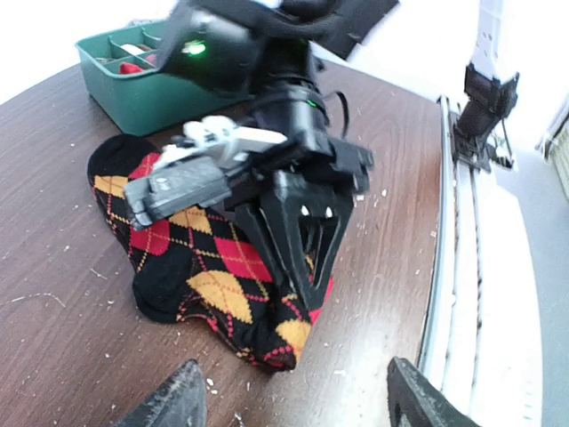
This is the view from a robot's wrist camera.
The distance between the lens and the spot at (120, 172) is 0.25 m.
The distance between the lens and the argyle sock at pixel (191, 249) is 0.20 m.
The distance between the lens and the table at pixel (53, 339) is 0.15 m.
